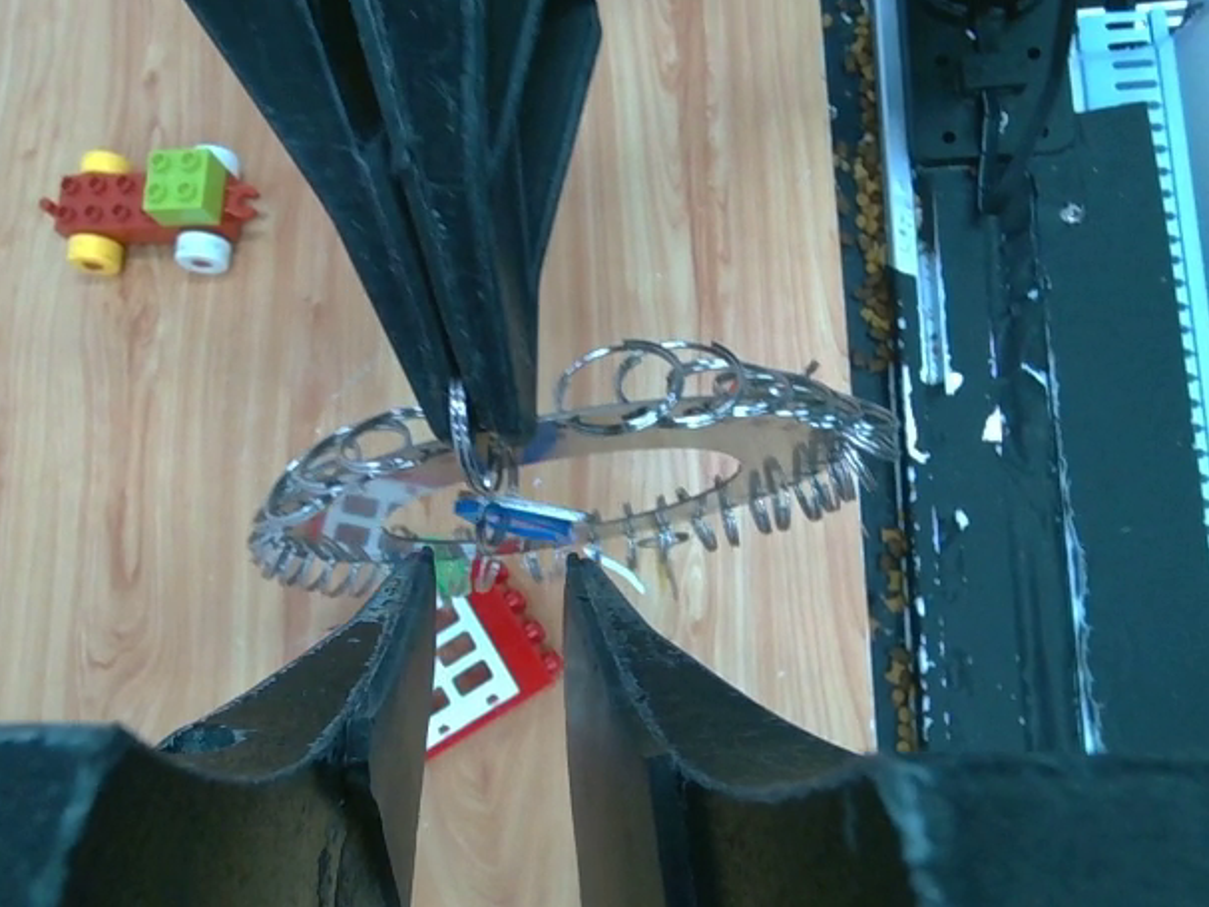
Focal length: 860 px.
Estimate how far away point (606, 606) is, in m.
0.117
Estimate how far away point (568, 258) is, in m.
0.429
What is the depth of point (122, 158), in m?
0.462
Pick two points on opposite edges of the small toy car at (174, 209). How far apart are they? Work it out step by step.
Physical span: about 11.2 cm
Endpoints: (46, 212), (251, 208)
Span in pixels = sqrt((251 - 46)^2 + (212 - 208)^2) = 205 px
